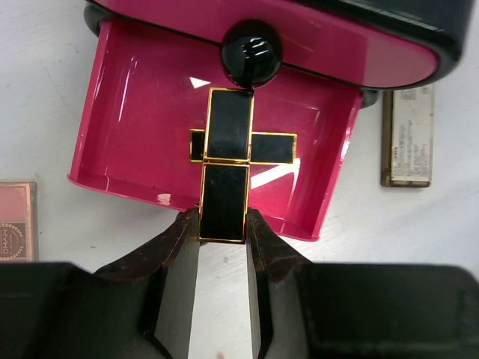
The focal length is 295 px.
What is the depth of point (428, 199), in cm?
32.4
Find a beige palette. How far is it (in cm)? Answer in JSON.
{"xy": [408, 138], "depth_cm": 30.6}
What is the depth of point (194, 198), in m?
0.223
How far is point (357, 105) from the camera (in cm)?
19.7
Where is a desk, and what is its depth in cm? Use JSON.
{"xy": [45, 98], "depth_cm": 26.4}
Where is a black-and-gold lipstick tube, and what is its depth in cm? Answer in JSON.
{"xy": [229, 127], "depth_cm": 14.0}
